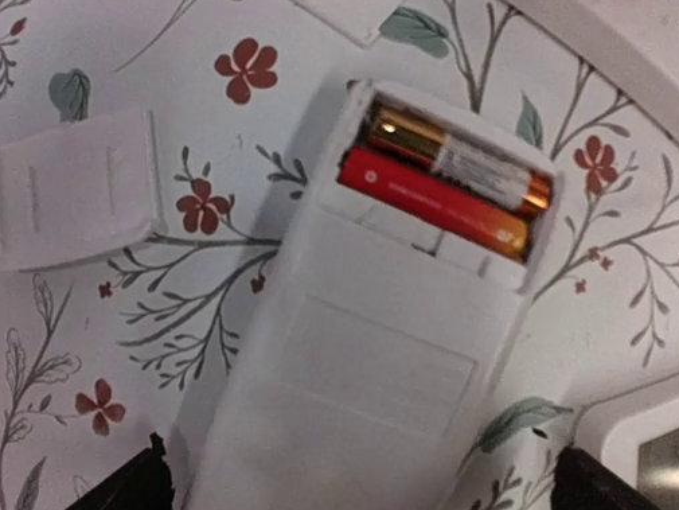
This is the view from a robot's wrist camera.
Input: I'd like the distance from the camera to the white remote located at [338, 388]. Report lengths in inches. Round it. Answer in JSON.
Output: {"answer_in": 3}
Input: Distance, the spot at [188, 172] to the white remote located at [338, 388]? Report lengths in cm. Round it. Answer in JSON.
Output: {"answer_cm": 6}
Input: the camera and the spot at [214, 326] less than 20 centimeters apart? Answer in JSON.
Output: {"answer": true}
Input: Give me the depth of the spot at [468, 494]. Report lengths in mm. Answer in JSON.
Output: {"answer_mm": 107}
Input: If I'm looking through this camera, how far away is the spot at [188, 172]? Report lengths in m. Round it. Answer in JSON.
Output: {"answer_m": 0.11}
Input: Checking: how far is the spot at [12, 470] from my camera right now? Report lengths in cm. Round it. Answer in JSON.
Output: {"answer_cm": 10}
